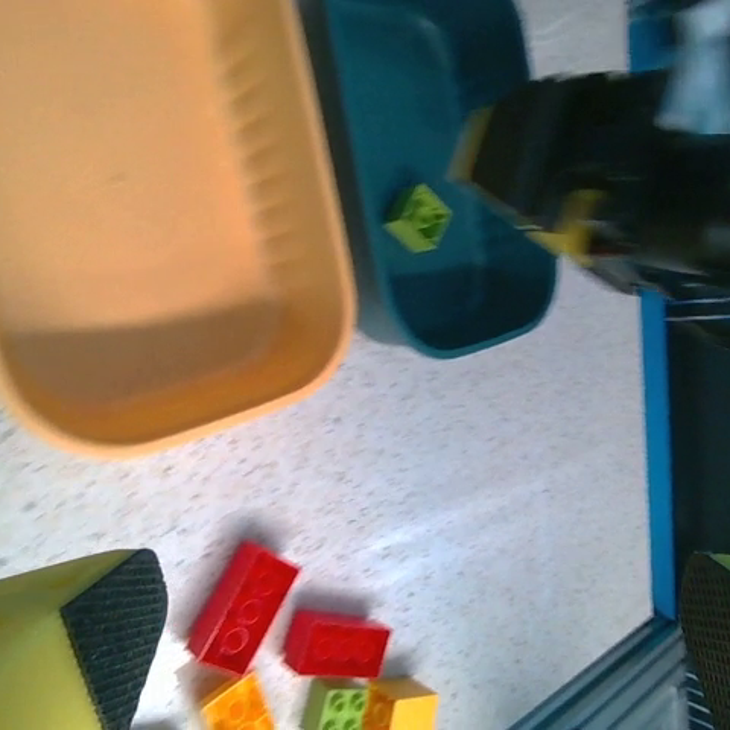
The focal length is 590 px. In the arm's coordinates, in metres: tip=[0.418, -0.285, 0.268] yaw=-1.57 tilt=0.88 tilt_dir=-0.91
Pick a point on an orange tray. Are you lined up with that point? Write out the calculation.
Orange tray: pixel (125, 228)
Going straight down, the gripper lands at: (97, 458)
Error right in the picture: about 0.026 m
Error up in the picture: about 0.106 m
Picture right, in the arm's axes = (cos(yaw), sin(yaw)) = (cos(-1.57), sin(-1.57)) = (0.001, -1.000)
Picture up, in the arm's axes = (-sin(yaw), cos(yaw)) = (1.000, 0.001)
Move = error right * picture right + error up * picture up = 0.026 * (0.001, -1.000) + 0.106 * (1.000, 0.001) = (0.106, -0.026) m
New position = tip + move = (0.418, -0.285) + (0.106, -0.026) = (0.524, -0.311) m
Length of the move = sqrt(0.106^2 + (-0.026)^2) = 0.109 m
Lined up (within 0.02 m)? 0.109 >= 0.02, so no
